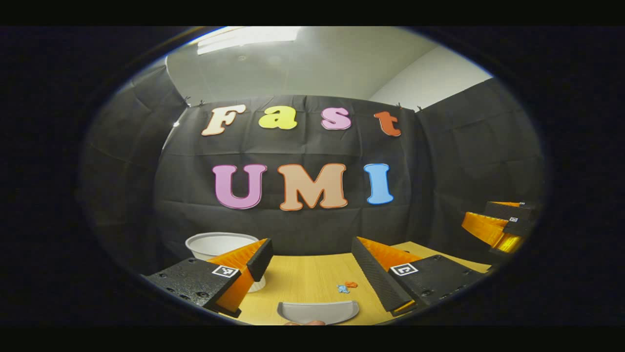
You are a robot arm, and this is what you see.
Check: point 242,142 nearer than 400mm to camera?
Nope.
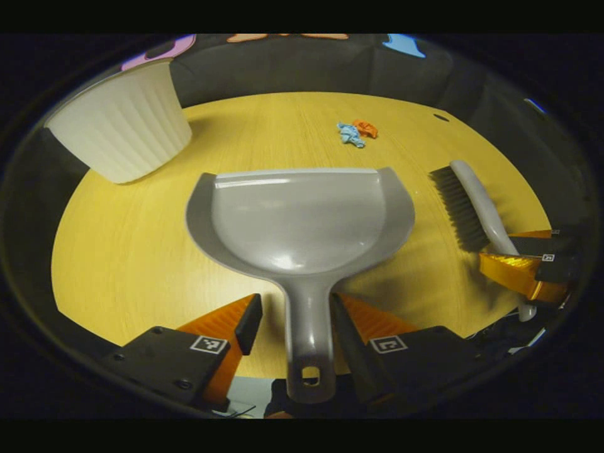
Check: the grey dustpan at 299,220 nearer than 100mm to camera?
Nope.
